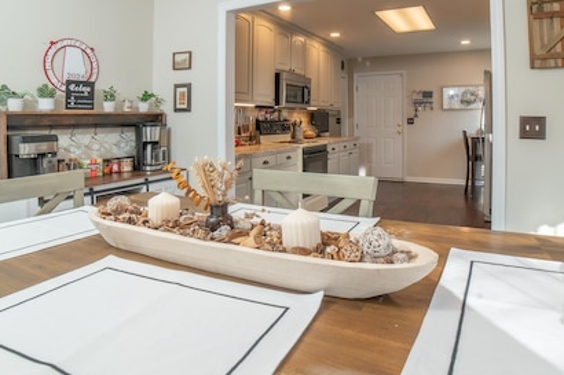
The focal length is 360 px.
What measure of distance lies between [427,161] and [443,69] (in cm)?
171

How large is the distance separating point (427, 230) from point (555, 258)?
38cm

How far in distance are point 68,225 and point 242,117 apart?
3195mm

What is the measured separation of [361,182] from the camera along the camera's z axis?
1497 millimetres

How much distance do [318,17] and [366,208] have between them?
3.38m

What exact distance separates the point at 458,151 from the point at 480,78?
134cm

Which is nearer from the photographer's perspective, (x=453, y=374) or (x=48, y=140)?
(x=453, y=374)

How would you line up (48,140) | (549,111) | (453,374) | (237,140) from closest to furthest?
(453,374), (549,111), (48,140), (237,140)

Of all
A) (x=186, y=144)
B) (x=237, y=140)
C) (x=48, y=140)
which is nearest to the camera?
(x=48, y=140)

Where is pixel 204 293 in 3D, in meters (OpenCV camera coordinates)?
(-0.15, 0.22, 0.81)

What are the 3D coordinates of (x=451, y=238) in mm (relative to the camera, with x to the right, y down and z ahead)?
(542, 160, 1108)

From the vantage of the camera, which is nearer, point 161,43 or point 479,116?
point 161,43

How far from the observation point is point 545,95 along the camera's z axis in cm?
177

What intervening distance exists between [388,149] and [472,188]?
1768 millimetres

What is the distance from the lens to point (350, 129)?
23.0 feet

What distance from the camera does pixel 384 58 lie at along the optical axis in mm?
6693

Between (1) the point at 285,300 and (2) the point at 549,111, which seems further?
(2) the point at 549,111

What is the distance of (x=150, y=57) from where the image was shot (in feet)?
10.8

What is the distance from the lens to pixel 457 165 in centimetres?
623

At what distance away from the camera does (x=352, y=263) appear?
72 cm

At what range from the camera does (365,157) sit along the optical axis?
7033mm

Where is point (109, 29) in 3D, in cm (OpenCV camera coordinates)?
(-134, -126, 301)

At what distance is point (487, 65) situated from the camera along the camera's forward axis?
5772 millimetres
